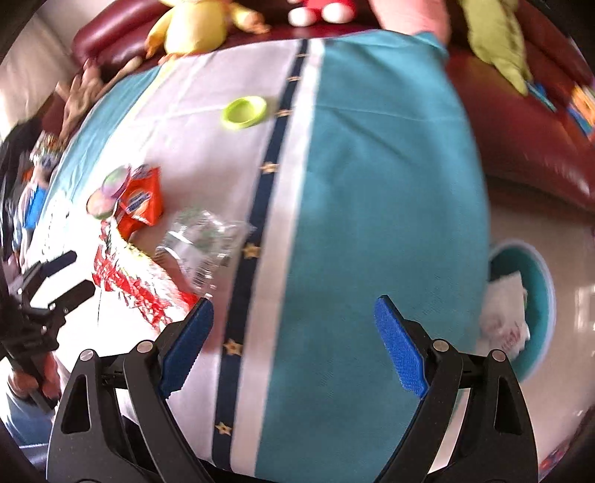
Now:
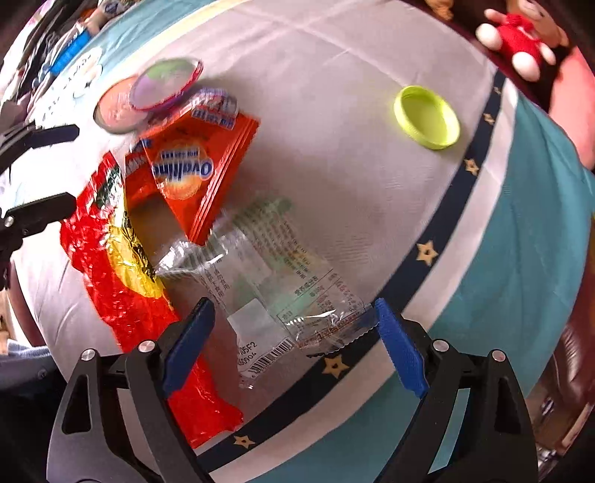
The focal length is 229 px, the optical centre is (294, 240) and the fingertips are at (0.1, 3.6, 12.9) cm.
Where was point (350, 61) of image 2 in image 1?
[197, 116]
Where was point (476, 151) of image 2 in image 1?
[286, 103]
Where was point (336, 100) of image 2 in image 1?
[197, 139]
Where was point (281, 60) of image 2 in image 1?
[166, 139]
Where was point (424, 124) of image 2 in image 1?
[243, 116]
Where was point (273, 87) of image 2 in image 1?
[167, 154]
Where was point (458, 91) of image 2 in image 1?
[265, 81]
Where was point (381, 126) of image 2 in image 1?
[221, 135]
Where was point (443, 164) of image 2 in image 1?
[262, 125]
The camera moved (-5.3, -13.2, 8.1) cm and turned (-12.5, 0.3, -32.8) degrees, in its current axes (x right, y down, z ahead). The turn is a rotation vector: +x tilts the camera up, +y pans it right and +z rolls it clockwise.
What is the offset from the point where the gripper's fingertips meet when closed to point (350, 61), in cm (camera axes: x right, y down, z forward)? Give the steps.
Same point in image 1: (197, 116)
Lens distortion: too large to triangulate
Depth by eye ≈ 14.7 cm
Right of the camera ≈ 4.8 cm
Down from the camera ≈ -15.3 cm
Offset = (right, down, depth) − fingertips = (4.8, -15.3, 14.7) − (0.1, 3.6, 12.9) = (4.7, -18.9, 1.8) cm
Between the fingers? no
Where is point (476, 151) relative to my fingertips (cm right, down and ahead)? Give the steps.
Same point in image 1: (286, 103)
Lens distortion: large, but it has little effect on this depth
With the camera's turn undone = (286, 103) rotated by (12.5, -0.3, 32.8) degrees = (387, 48)
Disparity in y = 48 − 151 = -103 px
Pixels from centre = 48 − 240 = -192 px
Depth = (focal length × move down − pixels from centre × move ahead) ÷ disparity = (229 × (-13.2) − (-192) × 8.1) ÷ (-103) = (-3022.8 − (-1555.2)) ÷ (-103) = -1467.6 ÷ (-103) = 14.2 cm
Right of the camera ≈ 16.0 cm
Down from the camera ≈ -7.7 cm
Offset = (right, down, depth) − fingertips = (16.0, -7.7, 14.2) − (0.1, 3.6, 12.9) = (15.9, -11.3, 1.3) cm
Between the fingers? no
